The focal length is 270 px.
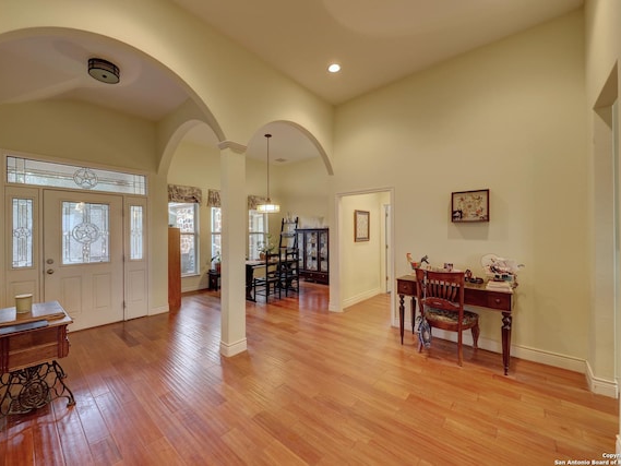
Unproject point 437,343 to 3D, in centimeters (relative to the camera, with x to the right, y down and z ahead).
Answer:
(154, 135, 340)

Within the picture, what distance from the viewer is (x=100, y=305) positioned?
392 cm

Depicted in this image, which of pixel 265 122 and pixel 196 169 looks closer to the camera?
pixel 265 122

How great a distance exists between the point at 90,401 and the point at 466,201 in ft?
13.8

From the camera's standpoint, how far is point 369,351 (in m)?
3.13

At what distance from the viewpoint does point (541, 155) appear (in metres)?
2.90

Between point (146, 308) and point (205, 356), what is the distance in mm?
2102

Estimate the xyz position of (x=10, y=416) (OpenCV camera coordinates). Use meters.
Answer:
(-2.25, 1.38, 1.94)

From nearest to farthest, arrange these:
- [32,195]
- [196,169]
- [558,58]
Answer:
1. [558,58]
2. [32,195]
3. [196,169]

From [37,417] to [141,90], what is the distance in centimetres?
367

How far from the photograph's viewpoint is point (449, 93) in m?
3.49

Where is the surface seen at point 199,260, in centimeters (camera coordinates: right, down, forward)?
(-261, 64, 621)

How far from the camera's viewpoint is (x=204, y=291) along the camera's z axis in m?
6.07

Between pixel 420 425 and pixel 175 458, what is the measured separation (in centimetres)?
164

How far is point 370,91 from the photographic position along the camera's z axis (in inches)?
164

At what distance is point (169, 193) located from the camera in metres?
5.55

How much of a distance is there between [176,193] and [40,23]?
4.16 metres

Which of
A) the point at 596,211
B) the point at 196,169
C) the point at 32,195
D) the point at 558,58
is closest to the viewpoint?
the point at 596,211

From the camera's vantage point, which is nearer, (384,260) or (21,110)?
(21,110)

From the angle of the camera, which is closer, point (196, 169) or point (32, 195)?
point (32, 195)

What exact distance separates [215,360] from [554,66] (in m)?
4.61

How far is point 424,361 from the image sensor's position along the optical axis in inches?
115

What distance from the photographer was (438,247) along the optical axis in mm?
3552
